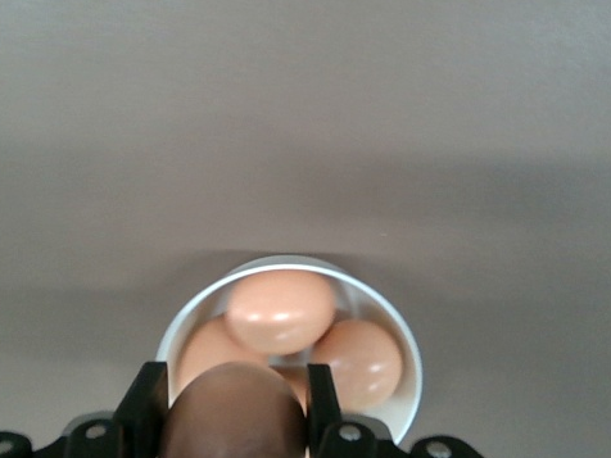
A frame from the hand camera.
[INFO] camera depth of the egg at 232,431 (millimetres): 138
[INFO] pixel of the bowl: 403,343
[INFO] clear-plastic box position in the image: not in frame
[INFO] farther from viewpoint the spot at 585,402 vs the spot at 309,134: spot at 585,402
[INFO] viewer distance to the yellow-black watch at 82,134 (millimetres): no yellow-black watch in this image
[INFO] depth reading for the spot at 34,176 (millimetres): 238
